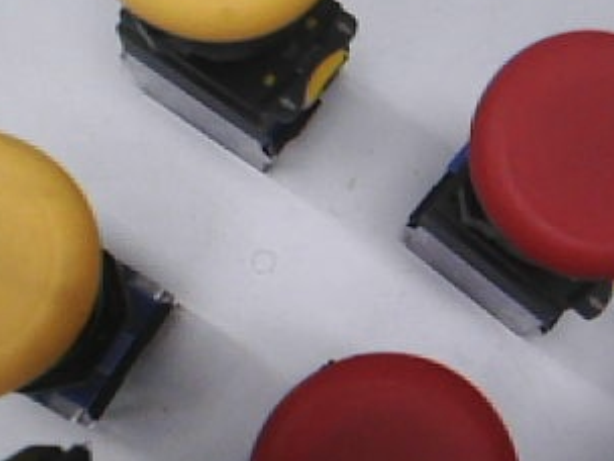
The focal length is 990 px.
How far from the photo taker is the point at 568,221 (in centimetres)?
14.2

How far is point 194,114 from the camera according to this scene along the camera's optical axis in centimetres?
21.0

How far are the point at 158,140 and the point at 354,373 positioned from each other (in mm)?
100

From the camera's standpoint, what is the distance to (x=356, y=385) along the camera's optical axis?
0.14 metres

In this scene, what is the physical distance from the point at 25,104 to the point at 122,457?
0.255 feet

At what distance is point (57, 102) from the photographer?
224 millimetres

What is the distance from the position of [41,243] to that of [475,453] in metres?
0.07

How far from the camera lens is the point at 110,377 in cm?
18.7

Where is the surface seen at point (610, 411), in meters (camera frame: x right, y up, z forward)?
(0.066, -0.040, 0.210)

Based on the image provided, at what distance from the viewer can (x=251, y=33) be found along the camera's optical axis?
0.500 feet

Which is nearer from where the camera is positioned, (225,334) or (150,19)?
(150,19)

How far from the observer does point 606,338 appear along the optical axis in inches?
8.41

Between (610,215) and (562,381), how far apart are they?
0.256ft

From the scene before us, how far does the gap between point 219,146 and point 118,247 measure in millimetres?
31

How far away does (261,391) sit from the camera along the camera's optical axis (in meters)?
0.21

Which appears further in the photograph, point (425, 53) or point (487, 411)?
point (425, 53)

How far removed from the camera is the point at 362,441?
0.444 ft

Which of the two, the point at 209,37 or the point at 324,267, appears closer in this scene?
the point at 209,37

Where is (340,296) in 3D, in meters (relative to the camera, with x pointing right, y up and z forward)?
(0.007, -0.014, 0.215)

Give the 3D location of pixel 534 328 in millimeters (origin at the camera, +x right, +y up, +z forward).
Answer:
(46, -20, 198)

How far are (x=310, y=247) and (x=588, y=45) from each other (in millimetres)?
87
